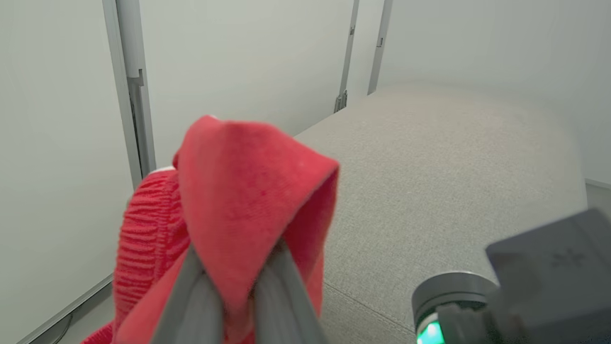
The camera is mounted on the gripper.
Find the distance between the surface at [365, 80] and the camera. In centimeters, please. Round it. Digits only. 158
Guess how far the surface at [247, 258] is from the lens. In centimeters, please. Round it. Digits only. 7
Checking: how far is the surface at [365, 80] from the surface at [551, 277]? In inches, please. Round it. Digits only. 62
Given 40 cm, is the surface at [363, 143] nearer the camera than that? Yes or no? No.
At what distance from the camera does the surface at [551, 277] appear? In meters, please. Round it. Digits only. 0.08
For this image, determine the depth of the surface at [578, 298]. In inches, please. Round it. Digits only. 3
